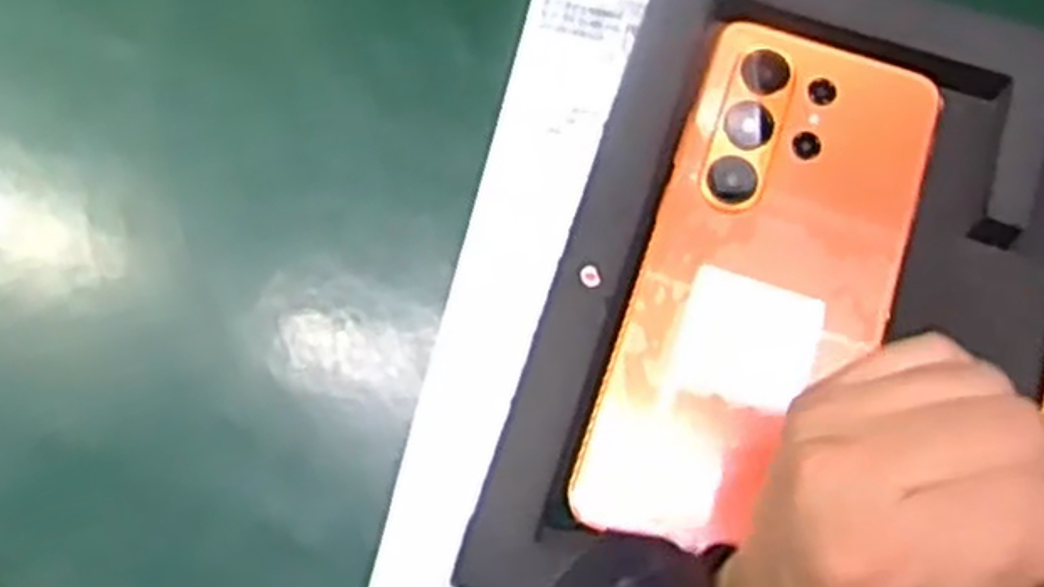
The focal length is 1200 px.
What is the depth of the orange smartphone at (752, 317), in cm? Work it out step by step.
Edges: (845, 51), (682, 546)
Real size across the line of sight ≈ 16.3 cm
Size in the image = √((845 − 682)² + (546 − 51)²) = 521 px
Depth = focal length × real size ÷ size in the image = 1200 × 16.3 ÷ 521 = 37.5 cm
